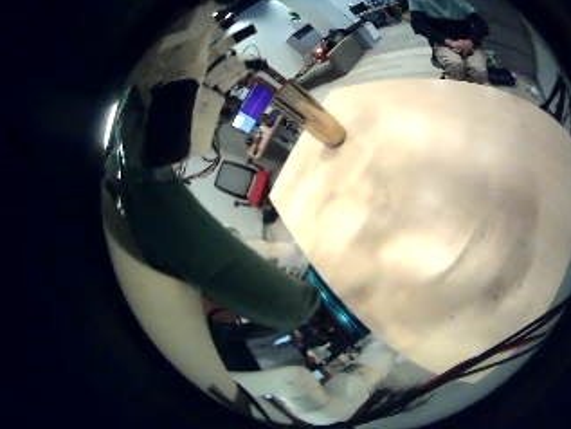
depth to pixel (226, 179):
191 centimeters
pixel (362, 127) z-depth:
34 centimeters
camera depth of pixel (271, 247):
50 centimeters
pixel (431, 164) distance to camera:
16 centimeters
